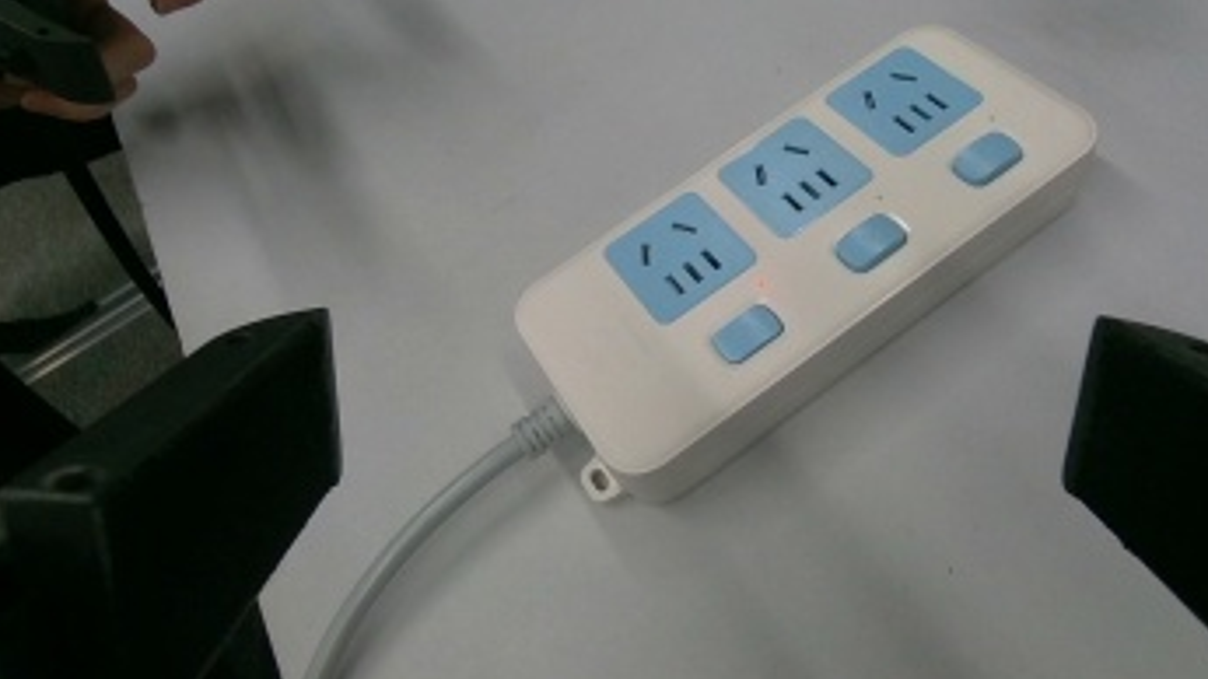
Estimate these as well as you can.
Q: Planning a pinch grasp on the strip: how wide is it? (in m)
A: 0.072 m
Q: How long is the strip at its longest point? (in m)
A: 0.164 m
Q: What's the camera depth reading for the strip? (in m)
A: 0.209 m
